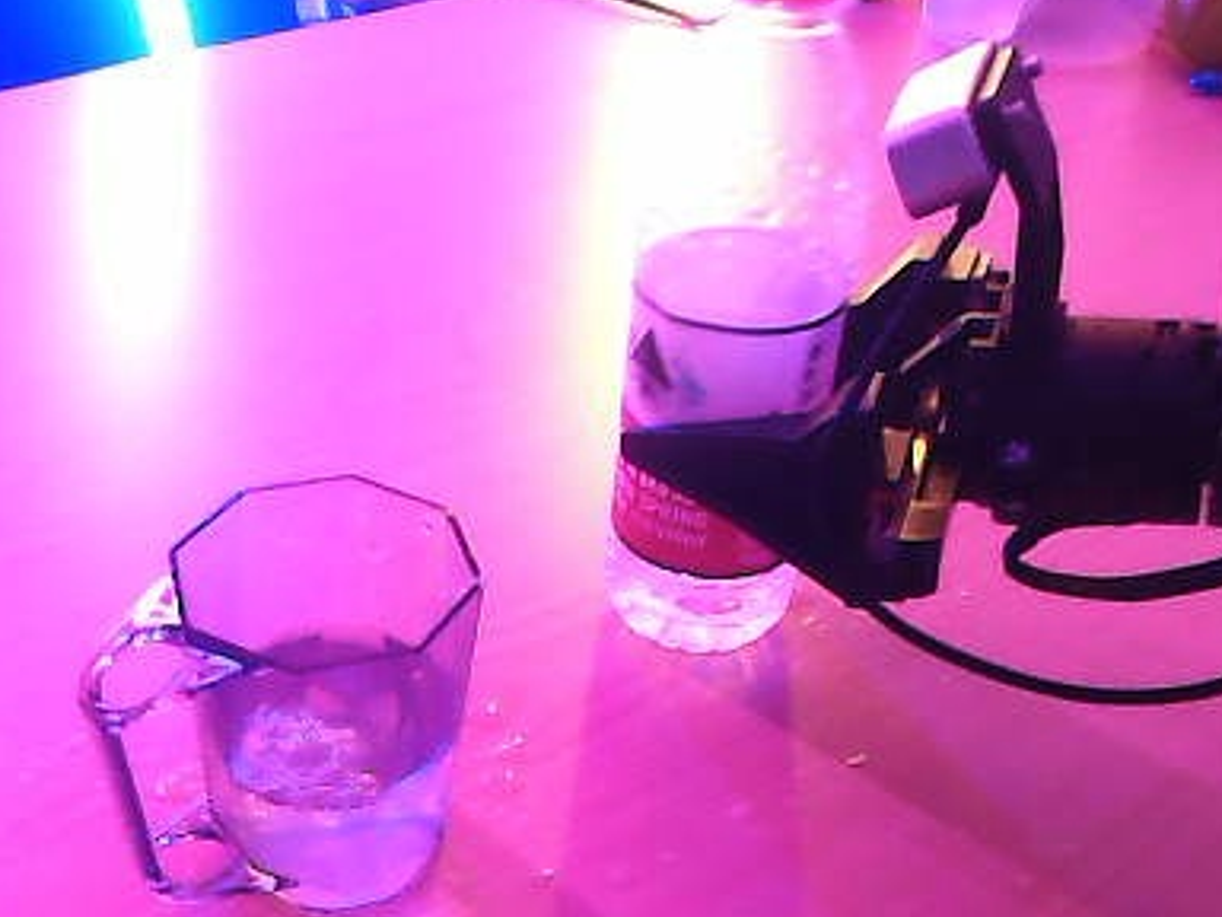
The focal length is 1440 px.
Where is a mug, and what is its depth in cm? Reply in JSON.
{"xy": [307, 689], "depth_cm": 35.5}
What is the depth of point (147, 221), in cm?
76.5
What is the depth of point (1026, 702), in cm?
48.0
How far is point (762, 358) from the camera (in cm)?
42.0
